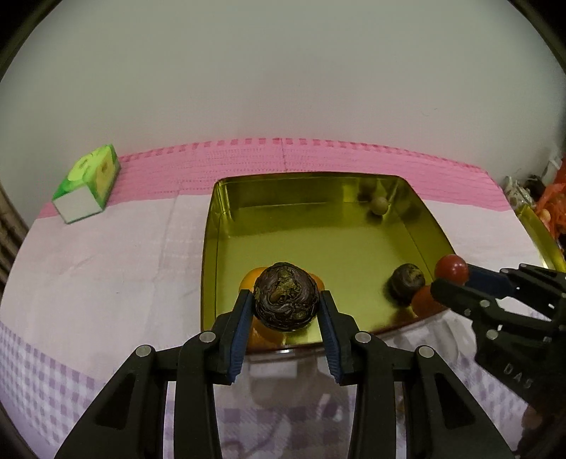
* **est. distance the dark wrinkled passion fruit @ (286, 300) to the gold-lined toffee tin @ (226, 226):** 16 cm.
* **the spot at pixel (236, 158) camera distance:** 34 cm.
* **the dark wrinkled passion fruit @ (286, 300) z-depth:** 11 cm.
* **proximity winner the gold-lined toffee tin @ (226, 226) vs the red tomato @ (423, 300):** The red tomato.
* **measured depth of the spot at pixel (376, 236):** 25 cm.
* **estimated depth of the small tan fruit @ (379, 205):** 25 cm.
